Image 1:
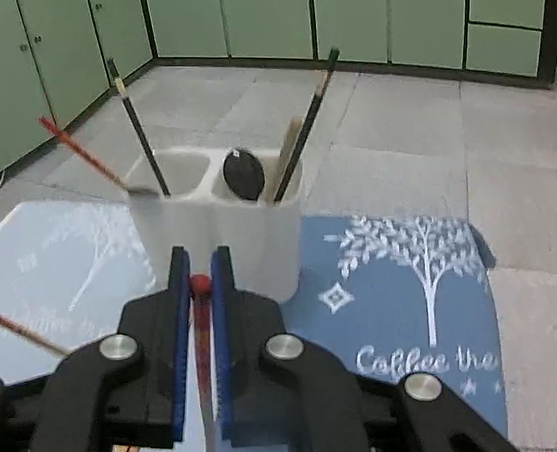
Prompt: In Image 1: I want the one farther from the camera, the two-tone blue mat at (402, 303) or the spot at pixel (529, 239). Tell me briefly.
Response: The spot at pixel (529, 239) is further.

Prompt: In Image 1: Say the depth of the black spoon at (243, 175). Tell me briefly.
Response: Close to 383 millimetres.

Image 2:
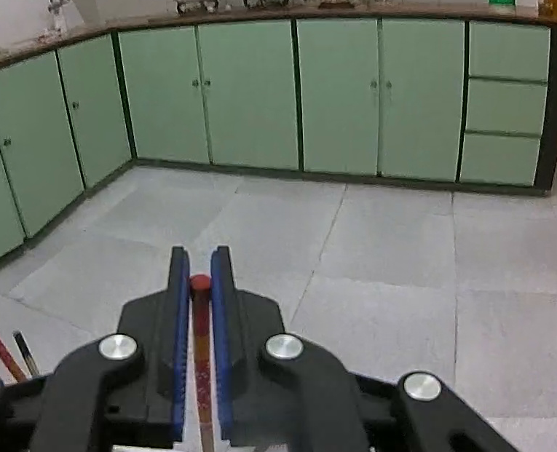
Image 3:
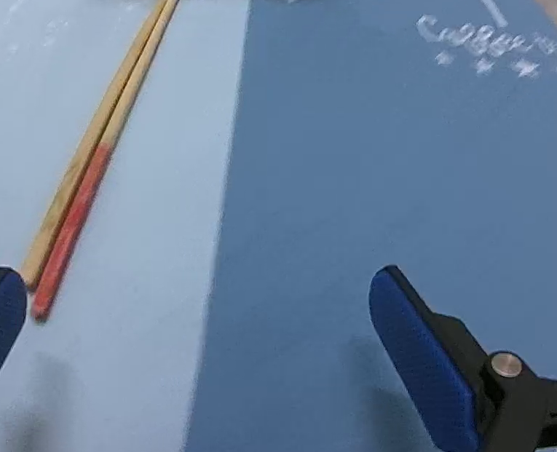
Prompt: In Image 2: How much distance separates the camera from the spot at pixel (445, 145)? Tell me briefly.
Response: Close to 1832 millimetres.

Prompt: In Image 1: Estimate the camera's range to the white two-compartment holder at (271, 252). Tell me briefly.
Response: Depth: 370 millimetres.

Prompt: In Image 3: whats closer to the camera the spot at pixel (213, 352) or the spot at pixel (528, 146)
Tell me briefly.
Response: Looks like the spot at pixel (213, 352).

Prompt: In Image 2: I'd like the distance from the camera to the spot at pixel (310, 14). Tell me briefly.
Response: Somewhere near 1703 millimetres.

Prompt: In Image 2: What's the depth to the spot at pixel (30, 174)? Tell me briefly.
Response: Roughly 1612 millimetres.

